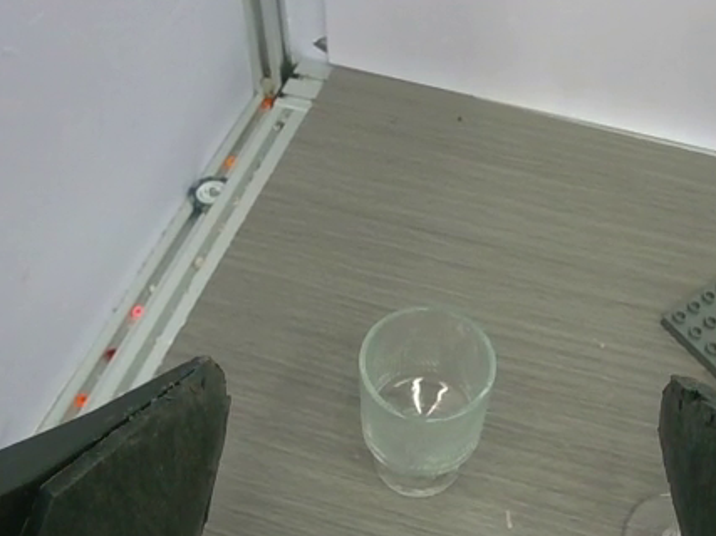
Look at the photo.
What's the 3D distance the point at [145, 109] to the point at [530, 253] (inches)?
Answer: 11.8 inches
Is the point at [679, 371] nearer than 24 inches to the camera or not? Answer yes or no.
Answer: yes
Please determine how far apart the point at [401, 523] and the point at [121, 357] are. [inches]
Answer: 9.0 inches
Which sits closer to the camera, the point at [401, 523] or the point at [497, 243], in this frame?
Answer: the point at [401, 523]
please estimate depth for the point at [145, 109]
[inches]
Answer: 21.6 inches
